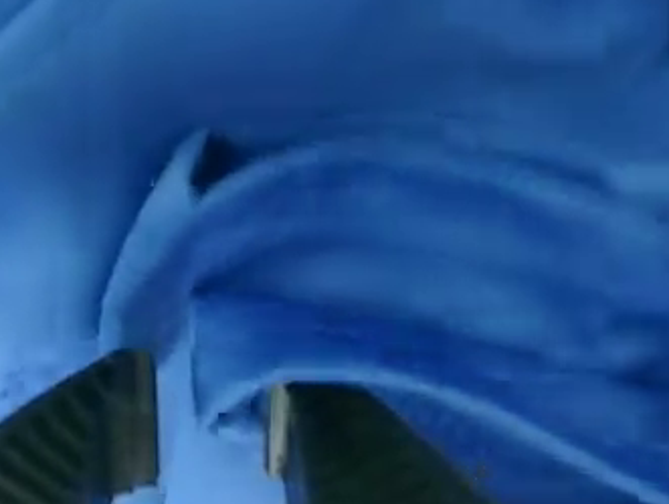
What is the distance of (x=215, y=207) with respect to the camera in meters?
0.119

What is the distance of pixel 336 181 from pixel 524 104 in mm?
27

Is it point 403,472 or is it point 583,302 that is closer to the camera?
point 403,472

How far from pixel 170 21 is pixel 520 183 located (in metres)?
0.056

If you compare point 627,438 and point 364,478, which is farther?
point 627,438

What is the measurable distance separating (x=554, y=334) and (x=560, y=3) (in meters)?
0.050

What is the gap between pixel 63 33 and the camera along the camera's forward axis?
0.090 metres

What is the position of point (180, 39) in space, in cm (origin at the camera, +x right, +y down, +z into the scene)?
(-1.7, -2.4, 10.0)

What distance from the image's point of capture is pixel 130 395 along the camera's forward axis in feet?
0.396

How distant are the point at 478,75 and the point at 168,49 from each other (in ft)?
0.139

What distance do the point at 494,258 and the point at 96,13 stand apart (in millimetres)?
70

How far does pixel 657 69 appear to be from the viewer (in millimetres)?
127

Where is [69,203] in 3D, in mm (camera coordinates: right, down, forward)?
(-32, -6, 108)

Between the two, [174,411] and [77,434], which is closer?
[77,434]

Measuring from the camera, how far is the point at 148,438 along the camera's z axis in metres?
0.121

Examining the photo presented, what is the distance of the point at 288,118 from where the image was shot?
0.117m

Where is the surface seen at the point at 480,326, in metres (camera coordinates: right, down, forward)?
(0.021, 0.011, 0.139)

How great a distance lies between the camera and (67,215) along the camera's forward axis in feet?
0.358

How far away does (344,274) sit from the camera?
133 mm

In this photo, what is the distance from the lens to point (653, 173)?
13.3 centimetres
